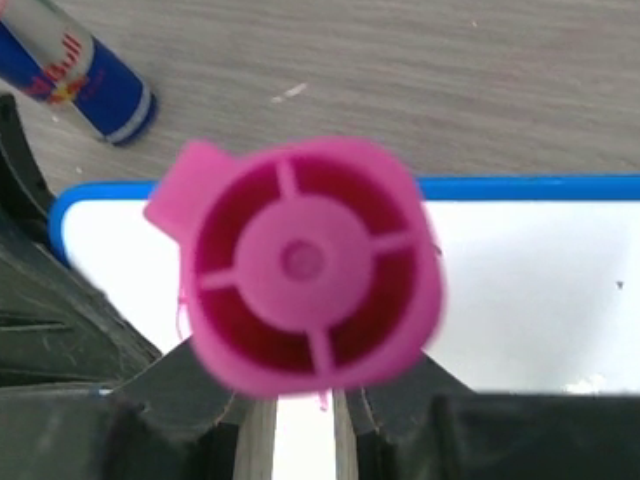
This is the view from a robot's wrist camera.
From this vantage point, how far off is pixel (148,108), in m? About 0.429 metres from the camera.
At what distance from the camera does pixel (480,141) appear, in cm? Pixel (480,141) sits about 34.1 centimetres away.
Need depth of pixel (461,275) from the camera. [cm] 18.8 centimetres, roughly.
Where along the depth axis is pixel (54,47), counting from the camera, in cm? 36.1 centimetres.
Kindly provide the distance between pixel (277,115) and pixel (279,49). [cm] Best guess: 4.7 centimetres.
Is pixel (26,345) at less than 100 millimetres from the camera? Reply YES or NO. NO
